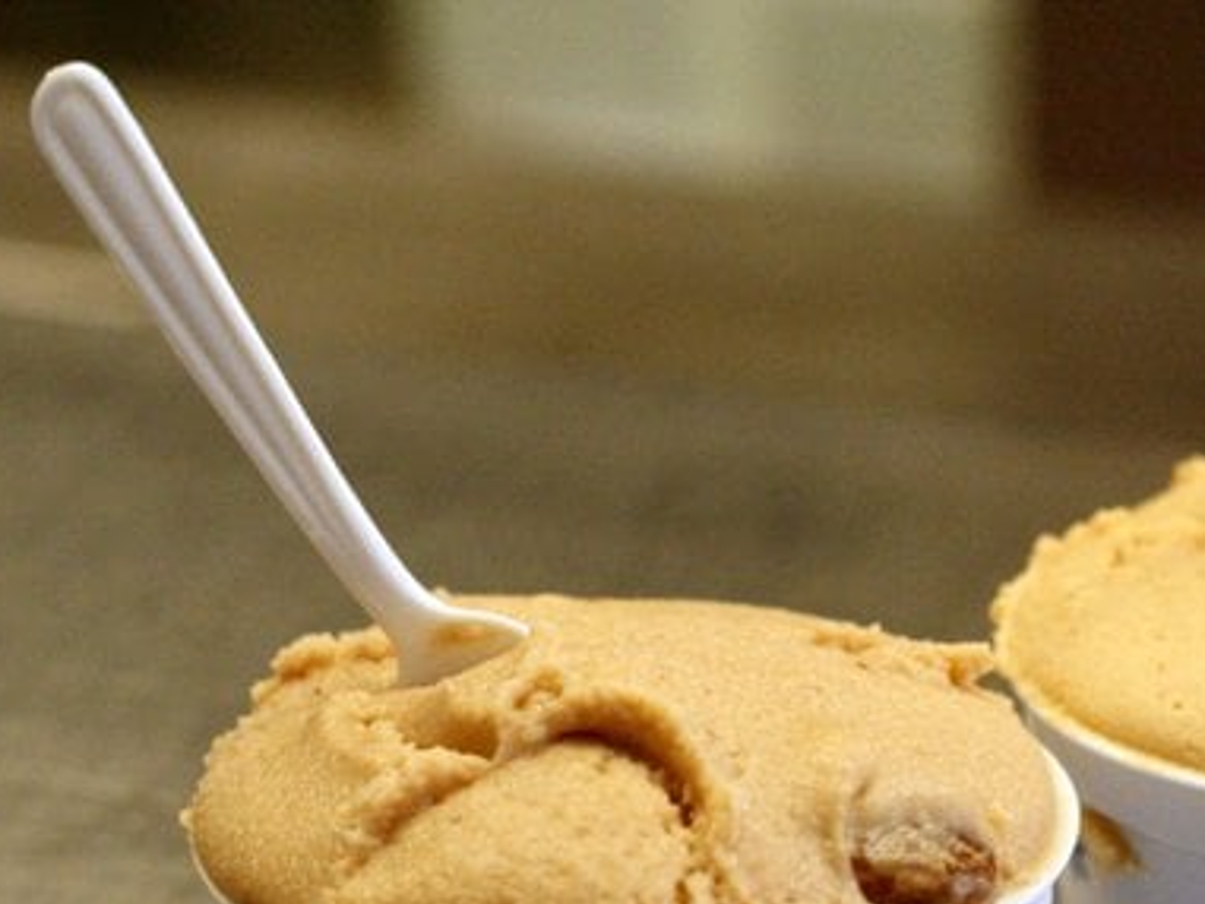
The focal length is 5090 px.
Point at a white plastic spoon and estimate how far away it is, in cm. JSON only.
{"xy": [241, 368], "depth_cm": 49.7}
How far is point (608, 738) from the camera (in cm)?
49.8
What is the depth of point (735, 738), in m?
0.499
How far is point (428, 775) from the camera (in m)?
0.492
